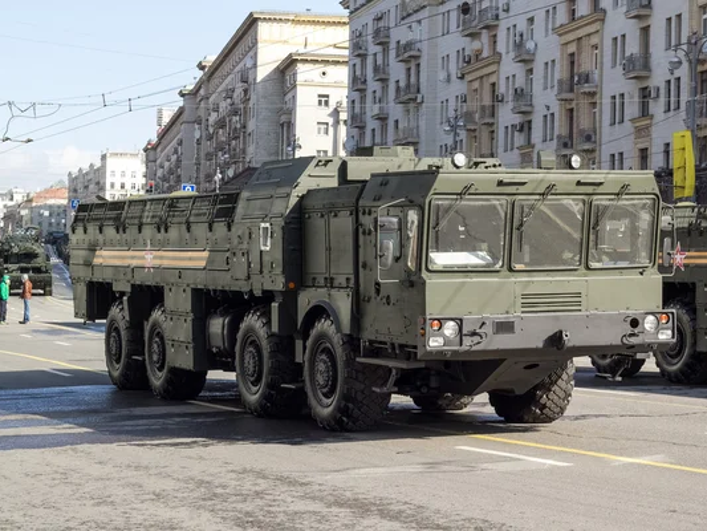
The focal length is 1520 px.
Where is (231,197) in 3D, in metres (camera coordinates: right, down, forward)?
(-1.45, -0.81, 18.12)

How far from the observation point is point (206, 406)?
19130mm

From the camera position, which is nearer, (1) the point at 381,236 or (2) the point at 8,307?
(1) the point at 381,236

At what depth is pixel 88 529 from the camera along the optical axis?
9943 millimetres

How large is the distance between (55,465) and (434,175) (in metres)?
4.36

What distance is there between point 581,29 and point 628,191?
52.3 m

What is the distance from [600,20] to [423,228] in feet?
170

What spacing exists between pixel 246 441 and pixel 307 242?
8.24 ft

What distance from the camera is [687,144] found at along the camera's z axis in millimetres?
42022

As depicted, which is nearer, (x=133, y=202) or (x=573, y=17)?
(x=133, y=202)

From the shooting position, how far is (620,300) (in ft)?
49.2

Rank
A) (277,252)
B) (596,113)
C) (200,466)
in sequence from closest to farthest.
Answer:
(200,466) < (277,252) < (596,113)

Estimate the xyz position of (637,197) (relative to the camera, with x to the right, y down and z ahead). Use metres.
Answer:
(2.85, -0.68, 15.28)

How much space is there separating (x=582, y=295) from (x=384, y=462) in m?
2.96

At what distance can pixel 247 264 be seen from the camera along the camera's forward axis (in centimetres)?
1742

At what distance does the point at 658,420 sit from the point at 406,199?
4513mm

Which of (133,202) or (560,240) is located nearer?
(560,240)

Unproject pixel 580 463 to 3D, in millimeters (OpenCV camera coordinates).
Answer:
(1915, 1675, 12870)

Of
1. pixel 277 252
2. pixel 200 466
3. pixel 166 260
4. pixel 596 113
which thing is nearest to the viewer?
pixel 200 466

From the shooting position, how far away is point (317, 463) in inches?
515

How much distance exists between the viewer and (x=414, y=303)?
46.8 feet

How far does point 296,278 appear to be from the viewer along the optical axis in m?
16.5

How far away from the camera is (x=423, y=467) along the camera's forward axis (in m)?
12.7
